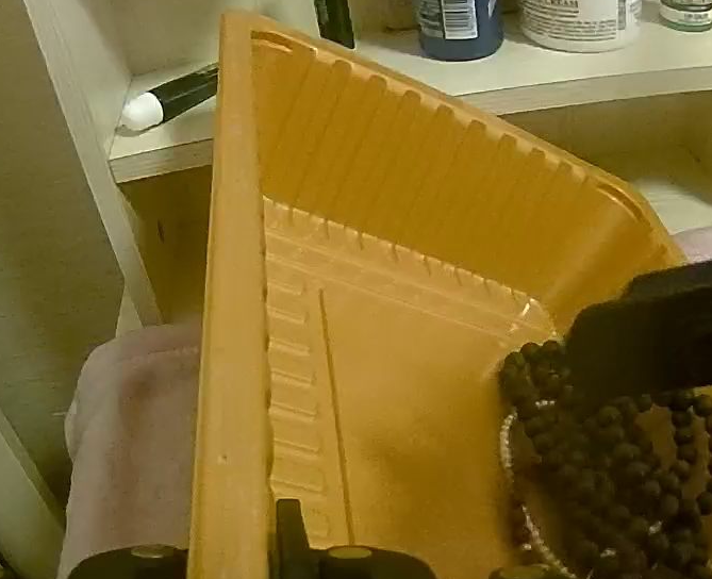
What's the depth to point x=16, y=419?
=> approx. 52.7 cm
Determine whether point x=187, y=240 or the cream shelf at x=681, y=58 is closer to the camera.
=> the cream shelf at x=681, y=58
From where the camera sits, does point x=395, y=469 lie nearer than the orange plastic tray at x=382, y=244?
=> yes
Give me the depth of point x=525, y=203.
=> approx. 33.8 cm
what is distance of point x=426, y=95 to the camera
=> approx. 30.4 cm
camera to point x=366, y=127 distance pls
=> approx. 30.1 cm
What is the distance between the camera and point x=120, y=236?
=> approx. 34.5 cm
